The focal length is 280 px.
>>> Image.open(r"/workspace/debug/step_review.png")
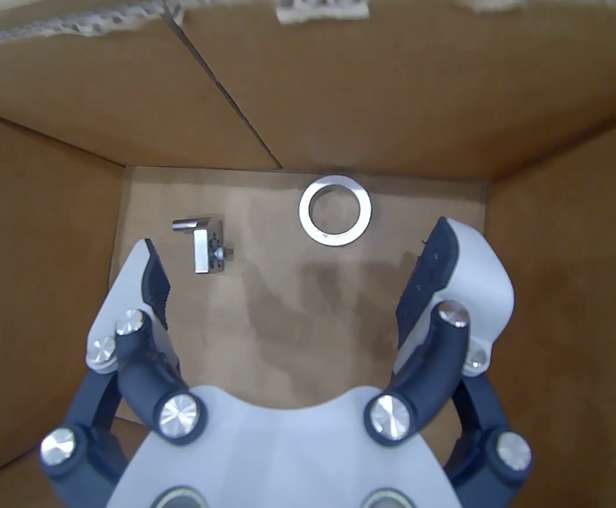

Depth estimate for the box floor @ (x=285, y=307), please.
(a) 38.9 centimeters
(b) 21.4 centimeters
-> b
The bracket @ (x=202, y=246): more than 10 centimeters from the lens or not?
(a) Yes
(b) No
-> a
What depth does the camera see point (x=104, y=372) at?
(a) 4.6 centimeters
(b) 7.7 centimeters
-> b
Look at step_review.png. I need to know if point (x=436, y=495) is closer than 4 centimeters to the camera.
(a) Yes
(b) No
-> b
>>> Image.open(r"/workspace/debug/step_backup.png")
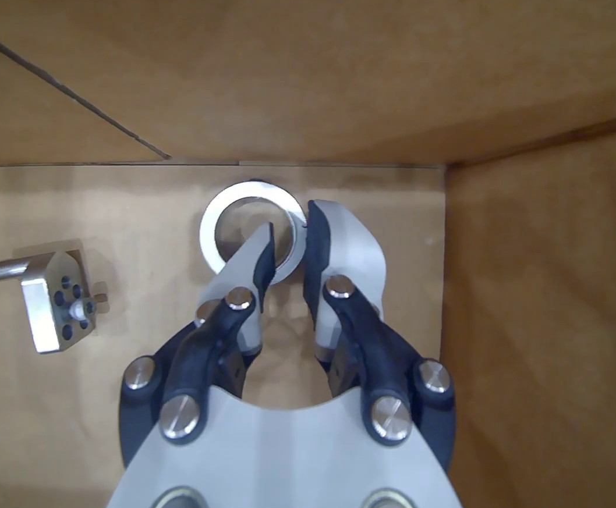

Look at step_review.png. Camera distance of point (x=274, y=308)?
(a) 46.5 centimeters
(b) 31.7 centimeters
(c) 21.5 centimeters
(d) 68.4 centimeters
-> c
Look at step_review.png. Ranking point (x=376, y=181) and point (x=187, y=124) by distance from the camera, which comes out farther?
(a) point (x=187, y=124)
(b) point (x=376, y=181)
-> b
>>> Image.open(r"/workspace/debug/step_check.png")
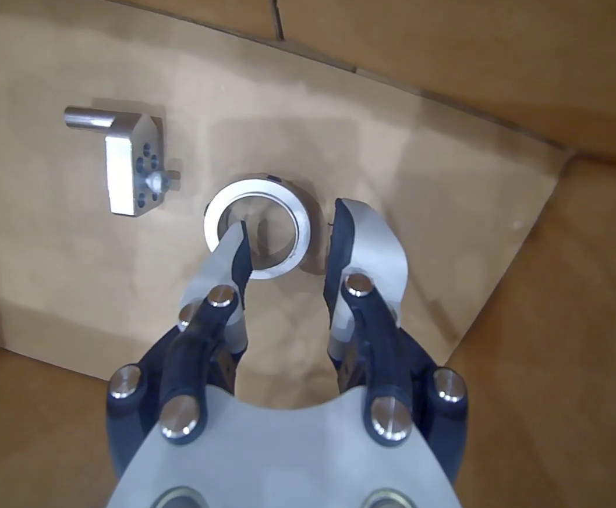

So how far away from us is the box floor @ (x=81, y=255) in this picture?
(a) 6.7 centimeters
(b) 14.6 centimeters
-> b
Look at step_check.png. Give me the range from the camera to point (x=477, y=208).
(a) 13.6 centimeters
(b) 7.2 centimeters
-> a
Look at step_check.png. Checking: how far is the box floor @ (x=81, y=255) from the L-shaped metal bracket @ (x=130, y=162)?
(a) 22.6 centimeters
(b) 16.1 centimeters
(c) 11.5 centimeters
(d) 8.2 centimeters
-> d
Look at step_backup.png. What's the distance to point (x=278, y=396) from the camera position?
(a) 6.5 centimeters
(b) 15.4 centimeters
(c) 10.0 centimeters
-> b
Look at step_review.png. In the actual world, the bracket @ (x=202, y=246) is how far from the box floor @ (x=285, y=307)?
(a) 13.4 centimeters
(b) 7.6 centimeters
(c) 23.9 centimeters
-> b
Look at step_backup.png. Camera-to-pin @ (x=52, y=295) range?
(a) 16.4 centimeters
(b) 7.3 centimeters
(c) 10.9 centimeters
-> c
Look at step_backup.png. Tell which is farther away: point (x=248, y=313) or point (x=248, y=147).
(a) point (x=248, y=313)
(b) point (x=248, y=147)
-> b
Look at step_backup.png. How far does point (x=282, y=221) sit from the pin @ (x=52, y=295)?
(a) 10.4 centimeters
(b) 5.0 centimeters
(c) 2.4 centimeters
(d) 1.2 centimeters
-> a
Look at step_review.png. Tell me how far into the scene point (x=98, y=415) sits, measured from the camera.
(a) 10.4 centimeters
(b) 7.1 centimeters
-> b
